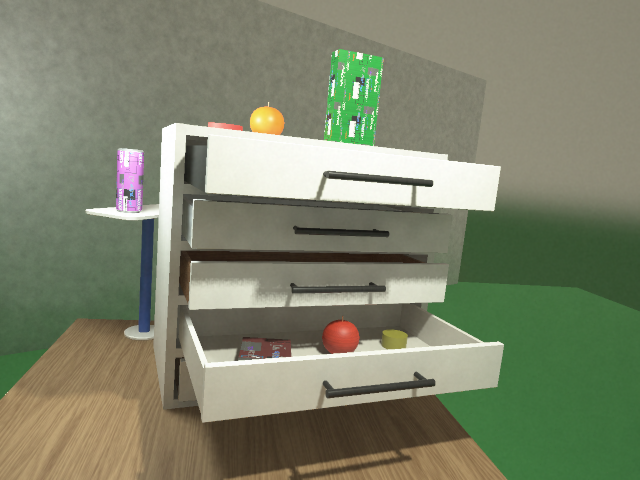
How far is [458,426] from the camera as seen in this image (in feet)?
2.811

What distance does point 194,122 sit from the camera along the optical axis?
3.426m

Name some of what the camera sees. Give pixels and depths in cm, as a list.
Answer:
- can (129,180): 99.4 cm
- box (353,97): 88.5 cm

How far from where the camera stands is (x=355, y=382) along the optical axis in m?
0.668

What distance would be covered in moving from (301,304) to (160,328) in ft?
1.004

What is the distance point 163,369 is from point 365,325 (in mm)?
407

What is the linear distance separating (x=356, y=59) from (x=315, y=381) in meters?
0.576

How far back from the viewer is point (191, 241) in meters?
0.723

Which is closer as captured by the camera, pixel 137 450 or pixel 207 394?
pixel 207 394

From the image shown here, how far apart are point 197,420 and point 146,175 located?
276.9 centimetres

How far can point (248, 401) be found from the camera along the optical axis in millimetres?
611

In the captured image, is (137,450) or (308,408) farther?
(137,450)

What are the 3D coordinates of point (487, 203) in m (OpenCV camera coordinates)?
(0.276, -0.060, 0.784)

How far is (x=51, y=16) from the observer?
275.6cm

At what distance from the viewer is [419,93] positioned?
4.935 metres

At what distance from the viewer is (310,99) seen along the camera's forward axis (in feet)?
13.295

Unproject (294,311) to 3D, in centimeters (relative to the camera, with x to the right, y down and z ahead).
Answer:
(-5.0, 14.0, 92.9)

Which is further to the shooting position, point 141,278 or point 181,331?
point 141,278
